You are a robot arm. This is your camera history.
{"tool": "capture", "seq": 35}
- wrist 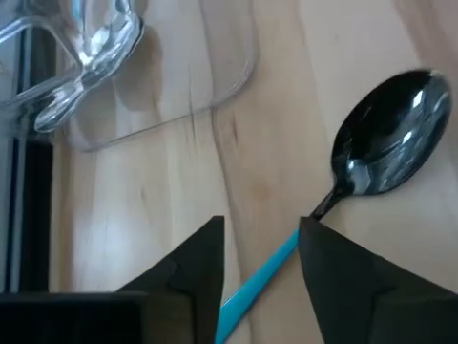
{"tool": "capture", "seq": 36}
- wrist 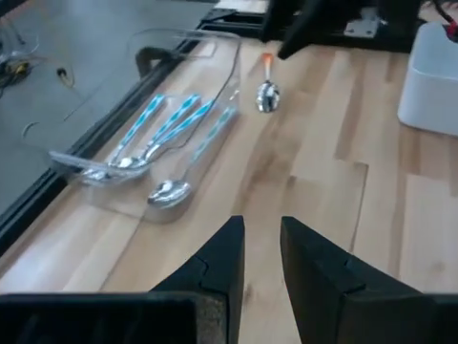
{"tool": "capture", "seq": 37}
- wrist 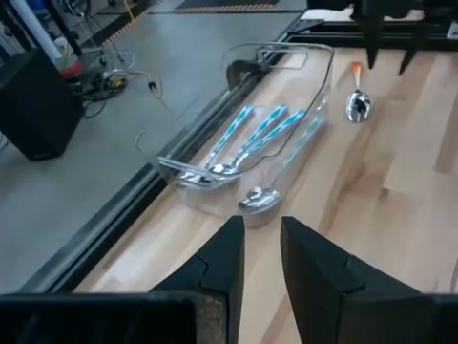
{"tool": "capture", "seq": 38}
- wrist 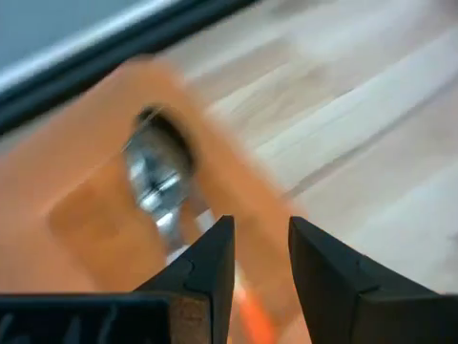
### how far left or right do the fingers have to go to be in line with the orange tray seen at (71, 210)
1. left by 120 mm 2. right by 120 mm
1

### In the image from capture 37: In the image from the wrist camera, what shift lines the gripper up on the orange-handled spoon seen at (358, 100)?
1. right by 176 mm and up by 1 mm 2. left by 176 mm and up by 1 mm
1

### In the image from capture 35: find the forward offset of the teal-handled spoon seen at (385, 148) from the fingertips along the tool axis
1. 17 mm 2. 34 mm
1

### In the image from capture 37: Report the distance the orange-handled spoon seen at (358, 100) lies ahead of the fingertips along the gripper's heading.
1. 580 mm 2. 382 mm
2

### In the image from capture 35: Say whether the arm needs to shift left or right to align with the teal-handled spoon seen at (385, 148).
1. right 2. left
1

